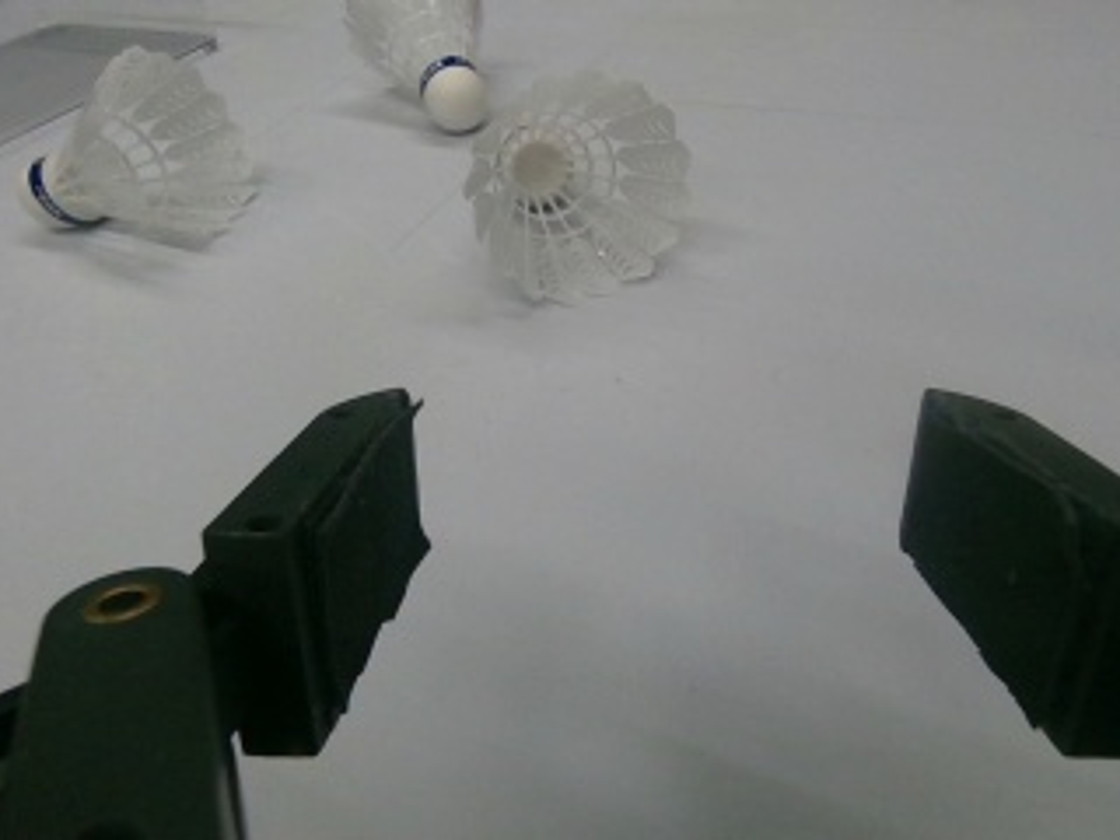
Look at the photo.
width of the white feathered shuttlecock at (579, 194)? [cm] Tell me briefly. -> About 6.4 cm.
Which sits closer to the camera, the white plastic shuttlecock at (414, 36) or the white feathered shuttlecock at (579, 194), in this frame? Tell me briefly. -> The closer one is the white feathered shuttlecock.
